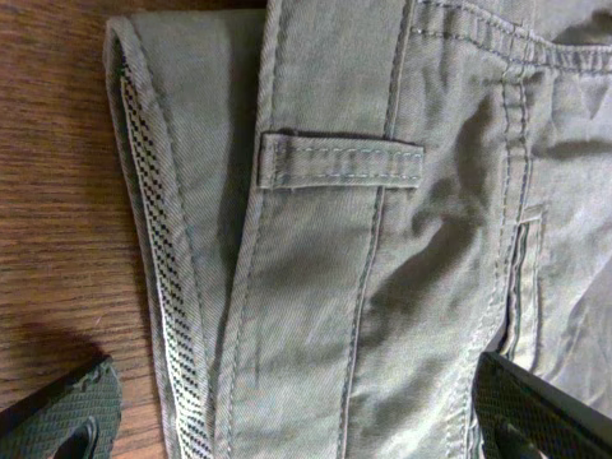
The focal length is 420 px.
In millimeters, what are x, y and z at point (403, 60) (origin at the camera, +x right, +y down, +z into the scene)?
(22, -39, 96)

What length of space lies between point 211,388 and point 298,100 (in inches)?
2.79

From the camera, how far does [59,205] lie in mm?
88

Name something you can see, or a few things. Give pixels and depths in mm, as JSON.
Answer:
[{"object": "shorts", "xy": [398, 256], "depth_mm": 110}]

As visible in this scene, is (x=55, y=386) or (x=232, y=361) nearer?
(x=55, y=386)

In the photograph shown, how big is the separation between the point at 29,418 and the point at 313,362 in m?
0.06

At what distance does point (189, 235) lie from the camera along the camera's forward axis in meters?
0.09

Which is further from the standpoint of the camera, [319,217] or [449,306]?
[449,306]

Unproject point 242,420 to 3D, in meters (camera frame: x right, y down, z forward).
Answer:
(-0.016, 0.049, 0.105)

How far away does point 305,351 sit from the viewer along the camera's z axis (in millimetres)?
105

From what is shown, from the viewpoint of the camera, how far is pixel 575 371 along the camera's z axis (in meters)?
0.19

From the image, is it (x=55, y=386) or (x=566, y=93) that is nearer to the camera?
(x=55, y=386)

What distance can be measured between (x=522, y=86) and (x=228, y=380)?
11.7cm

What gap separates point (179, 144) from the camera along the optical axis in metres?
0.08

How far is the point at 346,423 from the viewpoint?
11.6cm

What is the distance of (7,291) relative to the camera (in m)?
0.09

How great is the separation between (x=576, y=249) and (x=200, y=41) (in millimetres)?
148

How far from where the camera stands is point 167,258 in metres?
0.09
